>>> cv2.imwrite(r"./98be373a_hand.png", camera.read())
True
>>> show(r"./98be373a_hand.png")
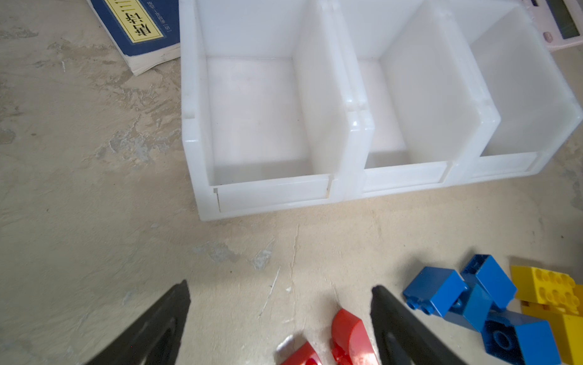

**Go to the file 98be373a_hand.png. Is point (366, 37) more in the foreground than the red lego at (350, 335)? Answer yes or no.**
No

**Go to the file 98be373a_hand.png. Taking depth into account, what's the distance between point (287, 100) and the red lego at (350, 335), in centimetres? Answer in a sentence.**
Measured in 3D, the distance from point (287, 100) to the red lego at (350, 335) is 20.9 cm.

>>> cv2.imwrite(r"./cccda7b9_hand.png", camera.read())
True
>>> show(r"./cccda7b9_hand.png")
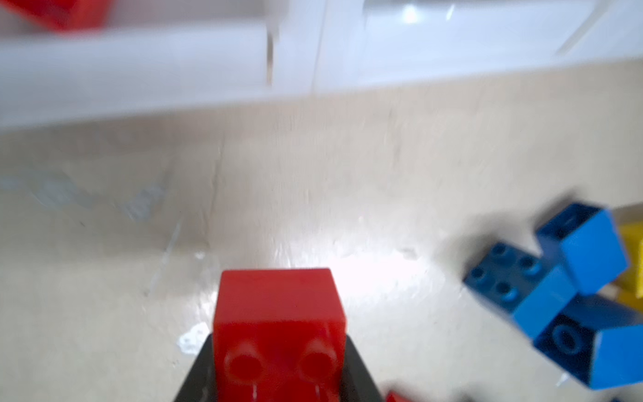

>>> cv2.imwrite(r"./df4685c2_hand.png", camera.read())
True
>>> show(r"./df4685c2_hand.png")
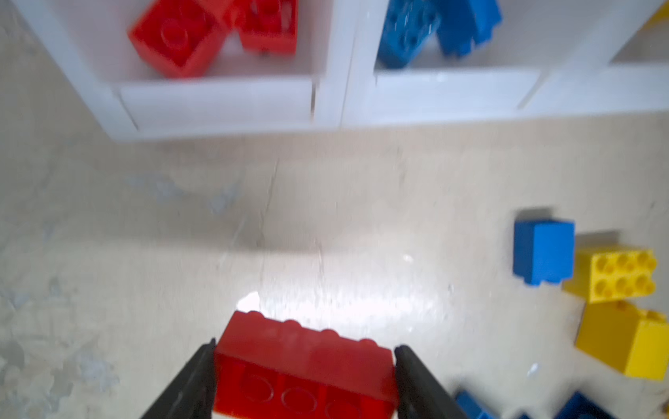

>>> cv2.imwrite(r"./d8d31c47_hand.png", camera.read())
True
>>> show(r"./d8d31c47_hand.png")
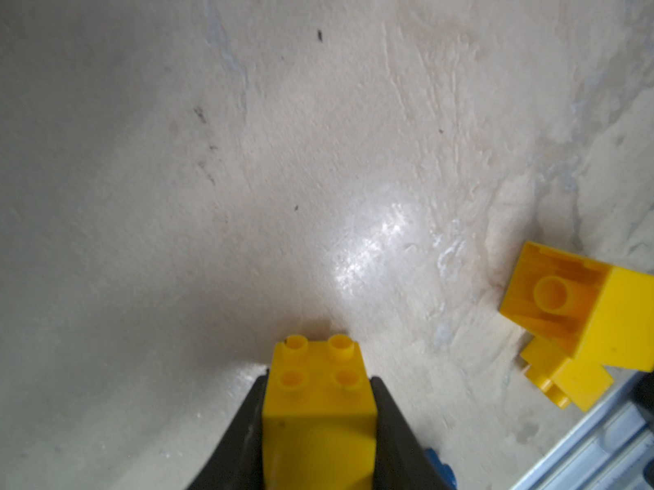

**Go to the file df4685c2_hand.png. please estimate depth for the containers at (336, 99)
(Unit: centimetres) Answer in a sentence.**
From the lens, the containers at (336, 99) are about 13.3 cm away.

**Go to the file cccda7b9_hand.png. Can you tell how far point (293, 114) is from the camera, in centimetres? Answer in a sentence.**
As far as I can tell, point (293, 114) is 14.1 cm from the camera.

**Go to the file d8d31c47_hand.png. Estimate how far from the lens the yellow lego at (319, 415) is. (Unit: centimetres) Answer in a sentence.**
Relative to the camera, the yellow lego at (319, 415) sits at a depth of 7.0 cm.

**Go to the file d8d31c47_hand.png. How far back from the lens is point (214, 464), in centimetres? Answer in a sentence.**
The camera is separated from point (214, 464) by 6.1 cm.

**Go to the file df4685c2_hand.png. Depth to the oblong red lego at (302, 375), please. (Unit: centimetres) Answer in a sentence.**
The oblong red lego at (302, 375) is at a depth of 8.6 cm.

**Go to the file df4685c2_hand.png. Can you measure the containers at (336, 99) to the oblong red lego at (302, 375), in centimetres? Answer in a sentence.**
The segment joining the containers at (336, 99) and the oblong red lego at (302, 375) has a length of 11.3 cm.

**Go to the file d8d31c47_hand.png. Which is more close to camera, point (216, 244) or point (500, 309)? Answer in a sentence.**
Point (216, 244) and point (500, 309) differ in depth, and the closer of them is point (216, 244).

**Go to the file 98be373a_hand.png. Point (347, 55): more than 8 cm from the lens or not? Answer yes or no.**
Yes

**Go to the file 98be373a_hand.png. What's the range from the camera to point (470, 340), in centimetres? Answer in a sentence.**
The photo places point (470, 340) at a depth of 21.6 cm.

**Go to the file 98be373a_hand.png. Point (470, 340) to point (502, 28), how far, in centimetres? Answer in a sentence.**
Between point (470, 340) and point (502, 28), the distance is 33.1 cm.

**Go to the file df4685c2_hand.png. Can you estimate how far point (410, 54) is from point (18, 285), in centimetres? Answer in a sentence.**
Measured point to point, point (18, 285) and point (410, 54) are 27.5 cm apart.

